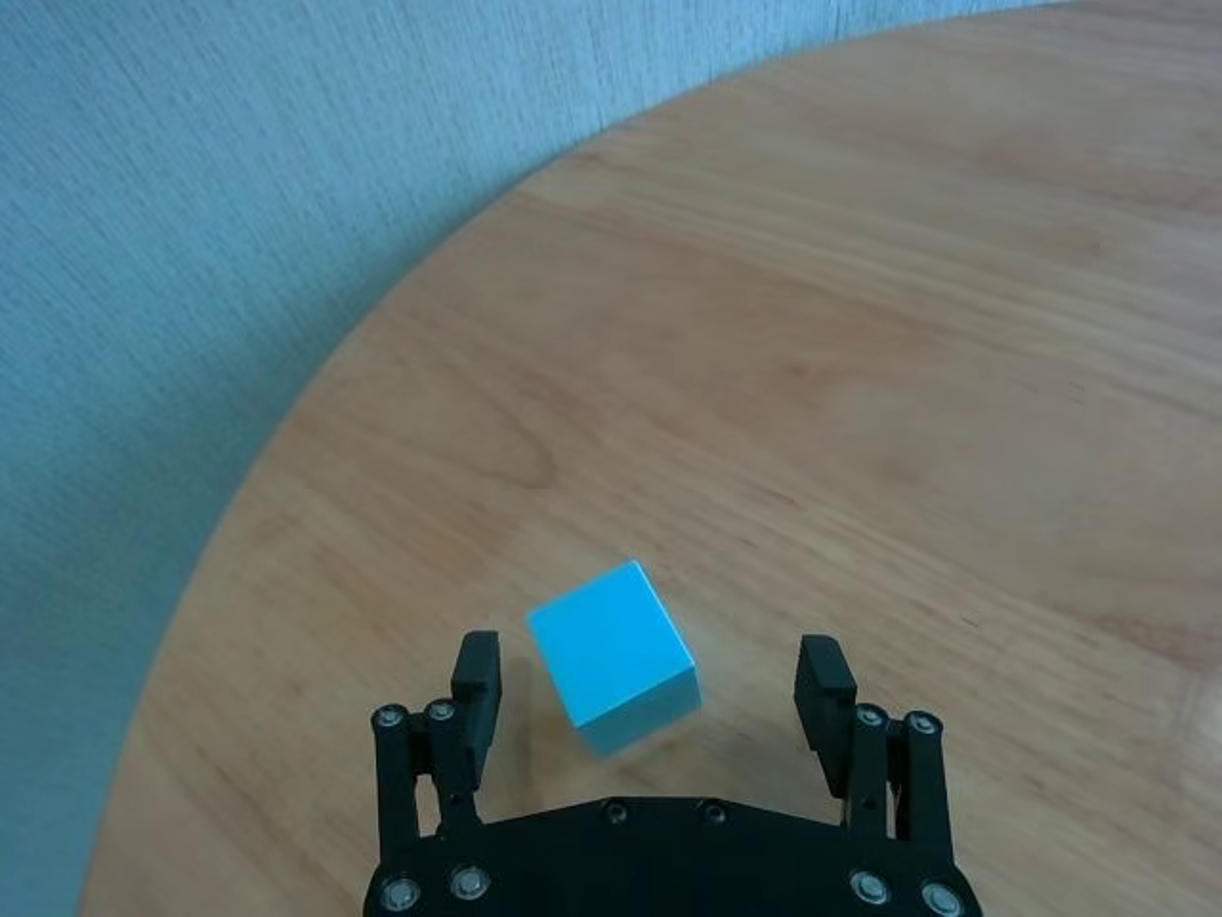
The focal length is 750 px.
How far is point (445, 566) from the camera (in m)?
0.22
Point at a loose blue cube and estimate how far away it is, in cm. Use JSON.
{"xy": [611, 656], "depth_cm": 16.7}
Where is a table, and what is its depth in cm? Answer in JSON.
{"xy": [915, 342], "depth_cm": 23.9}
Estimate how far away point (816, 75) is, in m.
0.33
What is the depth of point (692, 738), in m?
0.18
